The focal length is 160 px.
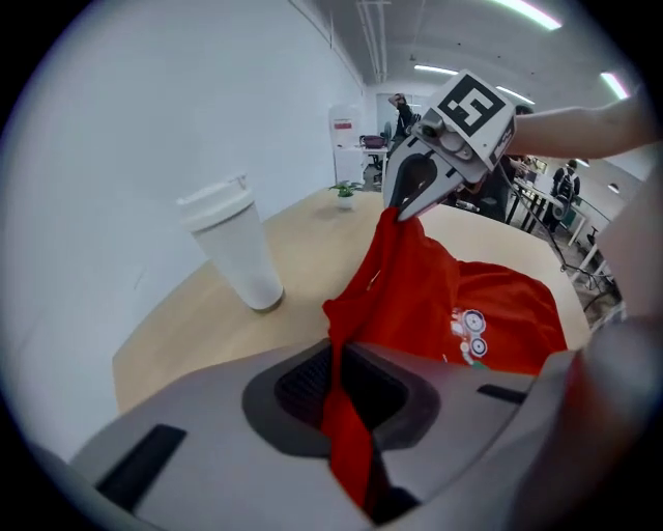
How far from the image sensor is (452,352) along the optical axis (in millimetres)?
162

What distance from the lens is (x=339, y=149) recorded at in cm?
146.2

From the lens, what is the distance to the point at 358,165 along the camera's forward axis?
154.1cm

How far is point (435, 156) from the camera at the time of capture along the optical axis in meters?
0.148

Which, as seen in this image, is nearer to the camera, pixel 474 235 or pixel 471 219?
pixel 474 235

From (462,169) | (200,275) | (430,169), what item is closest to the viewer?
(462,169)

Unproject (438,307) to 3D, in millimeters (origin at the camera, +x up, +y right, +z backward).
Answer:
(-62, 150, -196)

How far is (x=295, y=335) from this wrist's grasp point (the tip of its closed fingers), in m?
0.136

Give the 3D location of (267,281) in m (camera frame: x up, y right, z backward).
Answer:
(-0.026, -0.096, -0.217)

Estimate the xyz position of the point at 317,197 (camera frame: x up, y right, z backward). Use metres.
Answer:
(0.280, -0.069, -0.629)

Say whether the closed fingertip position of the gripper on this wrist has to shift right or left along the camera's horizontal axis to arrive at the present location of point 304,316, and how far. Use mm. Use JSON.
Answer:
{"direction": "left", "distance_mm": 56}

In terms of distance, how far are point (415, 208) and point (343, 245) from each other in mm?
203

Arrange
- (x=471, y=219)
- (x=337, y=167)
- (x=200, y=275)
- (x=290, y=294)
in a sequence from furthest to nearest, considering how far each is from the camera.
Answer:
(x=337, y=167)
(x=471, y=219)
(x=200, y=275)
(x=290, y=294)

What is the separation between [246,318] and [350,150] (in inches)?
70.83

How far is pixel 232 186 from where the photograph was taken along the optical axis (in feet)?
0.459

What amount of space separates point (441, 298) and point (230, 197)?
296mm

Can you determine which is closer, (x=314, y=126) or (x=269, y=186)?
(x=269, y=186)

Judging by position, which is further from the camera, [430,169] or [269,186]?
[269,186]

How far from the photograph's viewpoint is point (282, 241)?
406 millimetres

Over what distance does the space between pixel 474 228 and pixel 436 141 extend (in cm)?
38.3

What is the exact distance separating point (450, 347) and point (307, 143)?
1330 millimetres

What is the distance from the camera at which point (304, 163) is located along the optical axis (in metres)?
0.989

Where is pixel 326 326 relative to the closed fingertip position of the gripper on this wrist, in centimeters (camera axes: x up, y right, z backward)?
(-3.9, -1.9, -11.4)

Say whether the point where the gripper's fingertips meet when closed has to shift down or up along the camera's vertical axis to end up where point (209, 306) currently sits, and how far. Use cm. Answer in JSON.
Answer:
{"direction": "down", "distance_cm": 3.4}

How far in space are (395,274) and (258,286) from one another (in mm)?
188

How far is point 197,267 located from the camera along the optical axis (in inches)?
16.10

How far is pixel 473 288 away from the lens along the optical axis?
22.2cm
